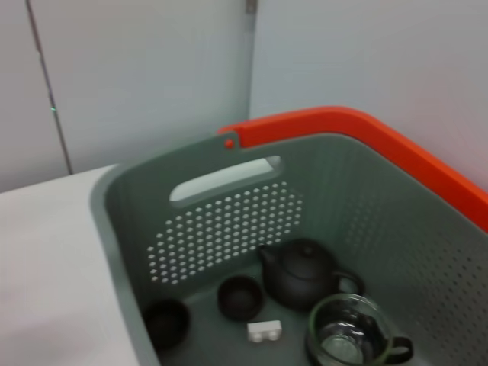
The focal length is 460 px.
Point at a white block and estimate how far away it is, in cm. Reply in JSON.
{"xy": [264, 329], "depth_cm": 44.6}
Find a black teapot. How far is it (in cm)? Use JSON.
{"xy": [303, 274], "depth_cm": 46.0}
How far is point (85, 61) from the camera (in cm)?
56.3
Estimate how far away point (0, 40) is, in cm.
50.4
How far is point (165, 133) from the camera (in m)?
0.69
